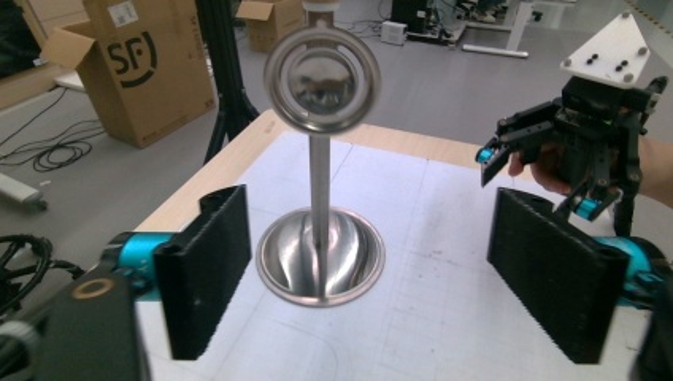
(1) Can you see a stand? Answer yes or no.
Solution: yes
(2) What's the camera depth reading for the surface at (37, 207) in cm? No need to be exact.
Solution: 132
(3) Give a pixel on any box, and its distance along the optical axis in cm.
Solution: (130, 67), 148 centimeters
